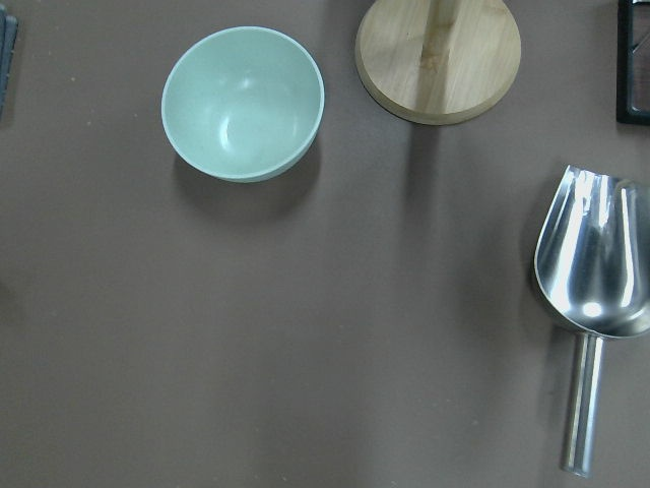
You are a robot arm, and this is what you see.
Q1. Tell me which of the point at (209, 211) and the metal scoop at (594, 264) sits nearer to the lens.
A1. The metal scoop at (594, 264)

Q2. Distance between the wooden stand at (438, 51) and the metal scoop at (594, 264) please
In millimetres, please.
A2. 226 mm

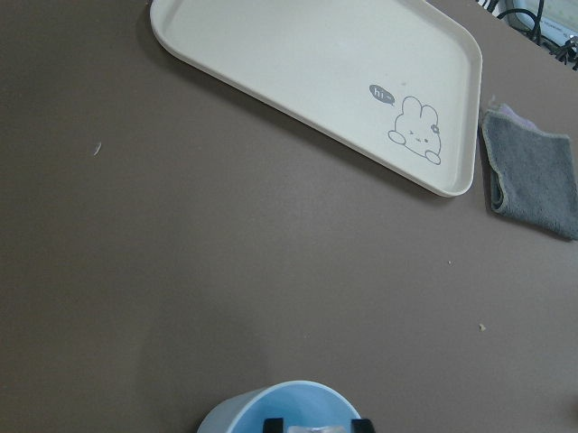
Q3. Tell me which of the cup at (262, 409) and the point at (516, 326) sits nearer to the lens.
A3. The cup at (262, 409)

Q4. Distance between the point at (6, 179) and the cup at (262, 409) please
In millimetres, please.
A4. 193 mm

